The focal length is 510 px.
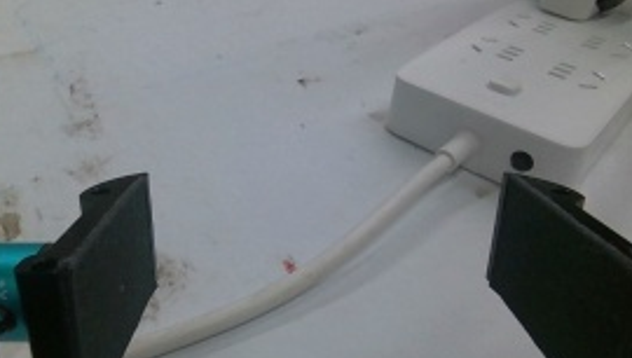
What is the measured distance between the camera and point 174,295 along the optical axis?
0.17 meters

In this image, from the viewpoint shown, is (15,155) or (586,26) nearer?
(15,155)

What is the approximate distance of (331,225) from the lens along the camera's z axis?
203 millimetres

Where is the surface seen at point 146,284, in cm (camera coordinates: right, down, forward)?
(-3.4, 2.1, 10.0)

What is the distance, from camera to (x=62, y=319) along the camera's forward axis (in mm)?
68

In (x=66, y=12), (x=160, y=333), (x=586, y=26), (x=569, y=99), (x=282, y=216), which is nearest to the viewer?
(x=160, y=333)

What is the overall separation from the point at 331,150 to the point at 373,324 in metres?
0.10

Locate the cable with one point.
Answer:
[333, 260]

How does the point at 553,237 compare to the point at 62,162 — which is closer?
the point at 553,237

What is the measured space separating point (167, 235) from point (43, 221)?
0.05 metres

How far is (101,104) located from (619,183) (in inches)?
9.88

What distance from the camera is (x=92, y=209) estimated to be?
8.7 centimetres

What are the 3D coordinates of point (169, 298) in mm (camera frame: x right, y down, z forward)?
(-51, 41, 172)

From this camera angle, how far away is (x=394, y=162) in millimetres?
235

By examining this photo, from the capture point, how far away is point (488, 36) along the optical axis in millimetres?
272

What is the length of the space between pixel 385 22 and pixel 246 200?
198mm

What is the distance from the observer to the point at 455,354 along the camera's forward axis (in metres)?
0.16

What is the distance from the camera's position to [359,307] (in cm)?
17.4
